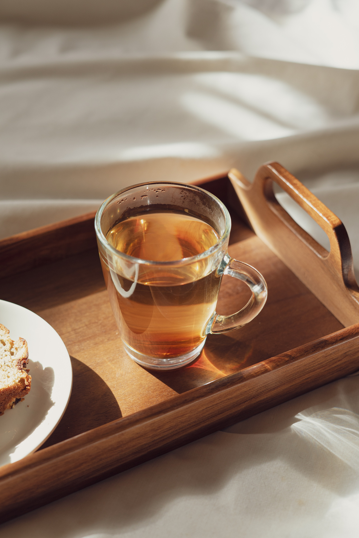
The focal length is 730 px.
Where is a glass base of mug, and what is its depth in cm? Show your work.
Pixel: (164, 362)
Opposite edges: (131, 358), (198, 354)
Span in pixels = √((198 - 131)² + (358 - 354)²) = 67 px
Real span ≈ 4.5 cm
Distance from the camera = focal length × real span / span in pixels = 730 × 4.5 / 67 = 49.0 cm
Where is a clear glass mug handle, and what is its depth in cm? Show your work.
Pixel: (252, 303)
Opposite edges: (227, 331), (251, 266)
Span in pixels = √((251 - 227)² + (331 - 266)²) = 69 px
Real span ≈ 4.5 cm
Distance from the camera = focal length × real span / span in pixels = 730 × 4.5 / 69 = 47.6 cm
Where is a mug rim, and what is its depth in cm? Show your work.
Pixel: (154, 262)
Opposite edges: (94, 226), (230, 227)
Span in pixels = √((230 - 94)² + (227 - 226)²) = 136 px
Real span ≈ 8.2 cm
Distance from the camera = focal length × real span / span in pixels = 730 × 8.2 / 136 = 44.0 cm
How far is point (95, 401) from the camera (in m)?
0.472
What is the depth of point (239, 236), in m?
0.613
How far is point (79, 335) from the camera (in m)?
0.519
